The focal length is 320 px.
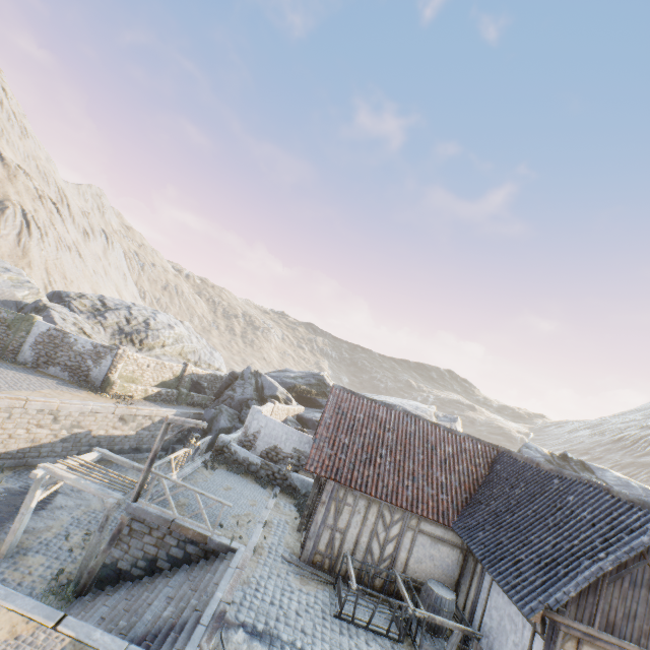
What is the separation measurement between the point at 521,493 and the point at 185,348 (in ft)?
107

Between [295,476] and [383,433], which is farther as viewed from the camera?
[295,476]

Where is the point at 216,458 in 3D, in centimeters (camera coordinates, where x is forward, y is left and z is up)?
(1761, 586, -724)

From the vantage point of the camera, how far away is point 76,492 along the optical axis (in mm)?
16000

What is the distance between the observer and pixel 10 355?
843 inches

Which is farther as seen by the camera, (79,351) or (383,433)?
(79,351)

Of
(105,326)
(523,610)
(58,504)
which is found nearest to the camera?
(523,610)

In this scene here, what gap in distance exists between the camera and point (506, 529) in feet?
31.3

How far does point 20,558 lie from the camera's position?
36.9 ft

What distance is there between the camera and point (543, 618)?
7395 mm

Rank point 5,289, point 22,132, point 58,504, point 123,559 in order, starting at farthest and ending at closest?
point 22,132 → point 5,289 → point 58,504 → point 123,559

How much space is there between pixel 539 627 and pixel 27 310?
3333 centimetres

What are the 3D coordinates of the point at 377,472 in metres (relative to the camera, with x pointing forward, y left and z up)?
(11.97, -1.93, -5.44)

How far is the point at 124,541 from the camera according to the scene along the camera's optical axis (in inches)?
424

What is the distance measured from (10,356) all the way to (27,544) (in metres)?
14.9

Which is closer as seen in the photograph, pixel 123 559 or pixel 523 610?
pixel 523 610

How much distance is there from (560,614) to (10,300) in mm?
35325

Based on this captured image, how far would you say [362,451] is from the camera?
12492mm

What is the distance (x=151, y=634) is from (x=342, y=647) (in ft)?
15.2

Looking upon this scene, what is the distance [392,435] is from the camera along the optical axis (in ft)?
44.1

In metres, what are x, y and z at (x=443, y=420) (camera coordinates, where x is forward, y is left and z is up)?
(31.17, -11.35, -9.21)

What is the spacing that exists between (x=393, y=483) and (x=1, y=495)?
1641 cm

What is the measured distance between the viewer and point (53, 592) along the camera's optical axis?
10336 millimetres
